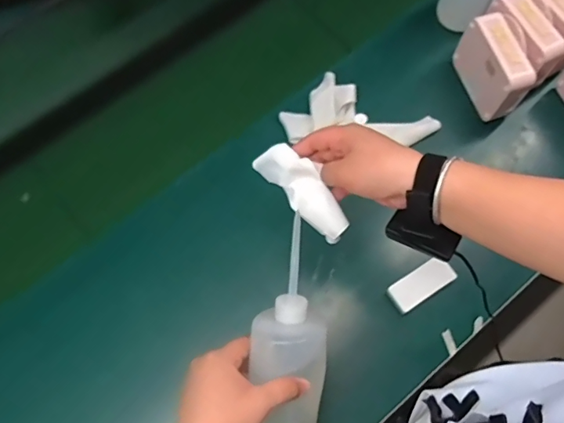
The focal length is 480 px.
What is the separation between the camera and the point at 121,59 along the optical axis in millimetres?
958

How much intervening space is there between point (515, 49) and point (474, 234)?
0.368m

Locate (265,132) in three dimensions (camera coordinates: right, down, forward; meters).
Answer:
(-0.024, -0.118, 0.746)

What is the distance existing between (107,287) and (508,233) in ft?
1.772

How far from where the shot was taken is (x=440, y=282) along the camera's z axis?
0.631 meters

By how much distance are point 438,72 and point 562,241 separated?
1.578 feet

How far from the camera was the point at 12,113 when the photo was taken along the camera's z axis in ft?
3.115

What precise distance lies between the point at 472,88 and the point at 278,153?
38.8 centimetres

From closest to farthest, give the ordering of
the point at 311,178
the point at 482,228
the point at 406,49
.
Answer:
the point at 482,228
the point at 311,178
the point at 406,49

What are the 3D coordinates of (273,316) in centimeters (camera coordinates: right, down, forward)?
(-0.8, 10.5, 47.2)

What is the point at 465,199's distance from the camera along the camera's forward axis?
0.404 m

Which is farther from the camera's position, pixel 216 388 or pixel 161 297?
pixel 161 297

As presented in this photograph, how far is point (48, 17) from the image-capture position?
0.879 m

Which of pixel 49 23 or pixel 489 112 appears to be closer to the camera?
pixel 489 112

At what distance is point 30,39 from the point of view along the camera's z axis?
89.1 cm

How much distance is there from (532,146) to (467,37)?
0.188 meters

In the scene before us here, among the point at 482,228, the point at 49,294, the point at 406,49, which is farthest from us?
the point at 406,49

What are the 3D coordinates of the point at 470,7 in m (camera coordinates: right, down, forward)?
(0.286, -0.307, 0.735)

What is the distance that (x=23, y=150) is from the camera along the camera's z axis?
0.837 metres

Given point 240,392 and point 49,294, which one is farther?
point 49,294

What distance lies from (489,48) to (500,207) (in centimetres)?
36.4

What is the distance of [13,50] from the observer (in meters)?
0.894

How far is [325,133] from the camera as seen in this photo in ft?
1.585
